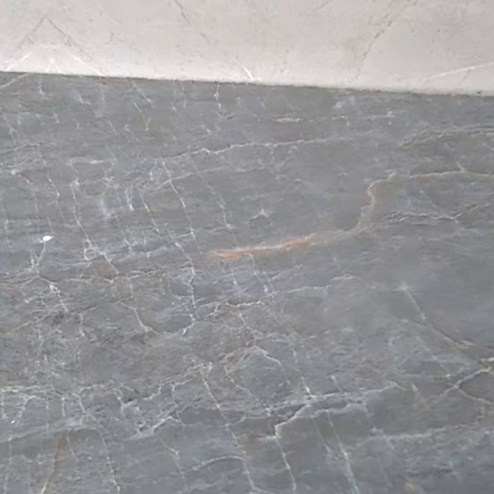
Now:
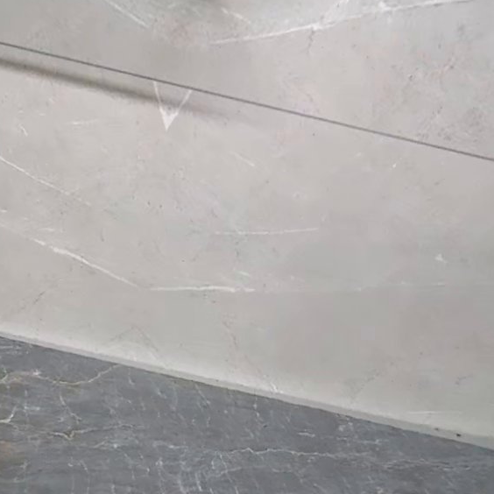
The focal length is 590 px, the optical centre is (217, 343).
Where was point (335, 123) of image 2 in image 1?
out of view
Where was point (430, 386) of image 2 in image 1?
[466, 27]
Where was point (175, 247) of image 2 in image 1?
out of view
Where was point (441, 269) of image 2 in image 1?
out of view
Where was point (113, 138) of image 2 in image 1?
out of view
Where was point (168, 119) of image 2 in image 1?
out of view
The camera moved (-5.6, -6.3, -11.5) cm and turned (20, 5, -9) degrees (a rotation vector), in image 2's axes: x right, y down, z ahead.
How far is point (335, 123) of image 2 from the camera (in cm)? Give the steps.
Match in image 1: out of view, so can't triangulate
Estimated depth: about 45.9 cm
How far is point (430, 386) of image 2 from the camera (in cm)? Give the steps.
Match in image 1: (466, 27)
Lens distortion: small, but non-square pixels can throw off triangulation
Estimated depth: about 55.7 cm
